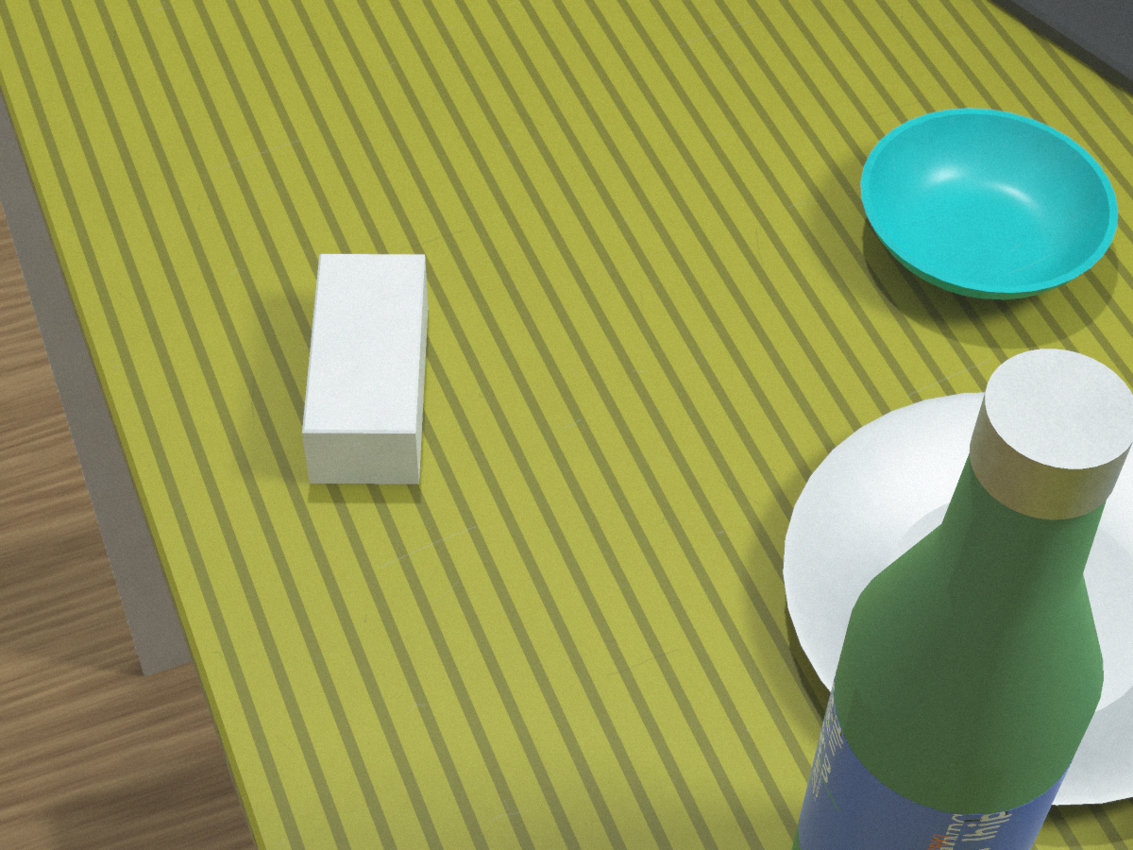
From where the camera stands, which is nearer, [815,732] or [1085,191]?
[815,732]

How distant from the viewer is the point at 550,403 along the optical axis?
67.4 cm

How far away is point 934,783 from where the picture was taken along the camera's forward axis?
447 mm

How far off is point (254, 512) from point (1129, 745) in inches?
11.29

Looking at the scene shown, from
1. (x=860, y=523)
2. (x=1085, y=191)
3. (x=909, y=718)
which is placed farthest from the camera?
(x=1085, y=191)

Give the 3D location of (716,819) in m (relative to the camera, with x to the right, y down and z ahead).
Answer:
(0.045, 0.117, 0.579)

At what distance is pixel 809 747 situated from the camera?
594mm

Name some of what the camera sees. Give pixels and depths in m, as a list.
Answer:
- bowl [989,203]: 0.731 m

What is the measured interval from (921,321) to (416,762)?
24.9cm

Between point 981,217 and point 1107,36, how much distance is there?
0.114 meters

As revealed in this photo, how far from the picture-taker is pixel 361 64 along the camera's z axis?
77.8 cm

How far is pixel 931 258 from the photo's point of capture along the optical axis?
0.714m

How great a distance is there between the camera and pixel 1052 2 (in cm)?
79.4

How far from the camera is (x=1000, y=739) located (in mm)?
432

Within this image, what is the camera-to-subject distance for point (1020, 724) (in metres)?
0.430

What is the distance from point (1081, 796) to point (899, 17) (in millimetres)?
362

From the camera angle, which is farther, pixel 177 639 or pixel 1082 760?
pixel 177 639

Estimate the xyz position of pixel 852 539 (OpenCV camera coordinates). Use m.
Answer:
(0.092, 0.037, 0.629)
